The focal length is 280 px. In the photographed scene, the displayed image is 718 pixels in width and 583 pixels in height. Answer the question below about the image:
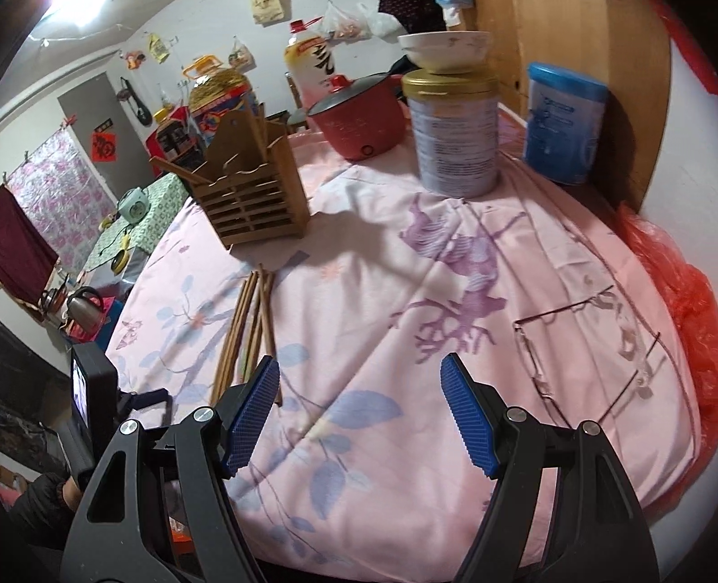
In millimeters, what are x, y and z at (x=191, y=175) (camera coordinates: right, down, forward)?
(-236, -162, 314)

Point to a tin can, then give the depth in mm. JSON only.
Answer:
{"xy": [457, 133], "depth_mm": 288}

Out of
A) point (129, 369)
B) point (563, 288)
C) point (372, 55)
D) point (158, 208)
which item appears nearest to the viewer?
point (563, 288)

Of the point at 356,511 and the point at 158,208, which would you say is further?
the point at 158,208

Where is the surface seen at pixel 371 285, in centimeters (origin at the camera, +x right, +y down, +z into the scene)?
(1.4, -0.6, 30.7)

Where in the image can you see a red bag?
(686,305)

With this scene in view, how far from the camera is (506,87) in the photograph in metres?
0.54

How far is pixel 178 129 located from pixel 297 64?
0.986ft

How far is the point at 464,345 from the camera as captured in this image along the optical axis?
0.776ft

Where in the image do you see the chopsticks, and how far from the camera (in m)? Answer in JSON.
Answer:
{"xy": [255, 333], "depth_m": 0.304}

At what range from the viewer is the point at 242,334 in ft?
1.02

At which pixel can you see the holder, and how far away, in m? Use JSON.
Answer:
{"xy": [256, 197], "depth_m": 0.342}

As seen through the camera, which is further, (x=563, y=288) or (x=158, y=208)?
(x=158, y=208)

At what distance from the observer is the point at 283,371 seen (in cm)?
26.8

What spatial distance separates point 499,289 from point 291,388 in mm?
229

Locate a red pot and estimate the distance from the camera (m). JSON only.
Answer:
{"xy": [360, 120], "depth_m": 0.400}

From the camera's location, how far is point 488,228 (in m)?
0.31

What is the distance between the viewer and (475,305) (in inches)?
10.11

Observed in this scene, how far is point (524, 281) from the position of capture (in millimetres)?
251

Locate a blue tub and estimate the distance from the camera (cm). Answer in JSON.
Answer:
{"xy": [566, 124], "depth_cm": 24.8}

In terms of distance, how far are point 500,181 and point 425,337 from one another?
0.27 metres

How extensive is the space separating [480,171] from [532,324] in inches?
8.65

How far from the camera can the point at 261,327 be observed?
0.31 meters
